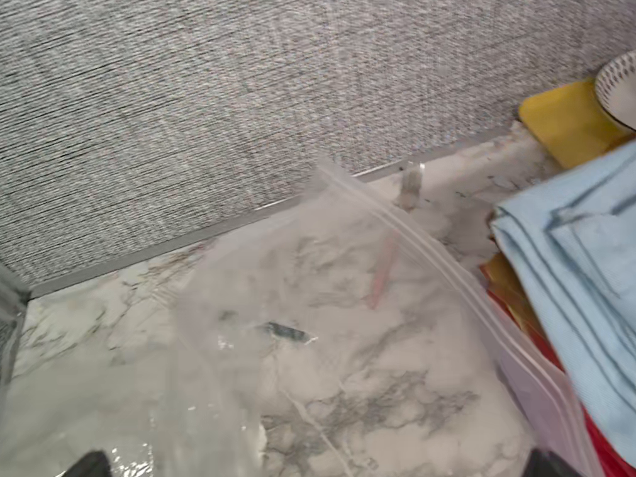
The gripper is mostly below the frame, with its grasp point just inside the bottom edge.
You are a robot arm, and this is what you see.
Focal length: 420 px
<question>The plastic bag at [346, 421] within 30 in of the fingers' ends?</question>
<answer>yes</answer>
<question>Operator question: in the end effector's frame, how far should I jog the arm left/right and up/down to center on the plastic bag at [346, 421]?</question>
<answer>right by 1.5 in / down by 10.5 in</answer>
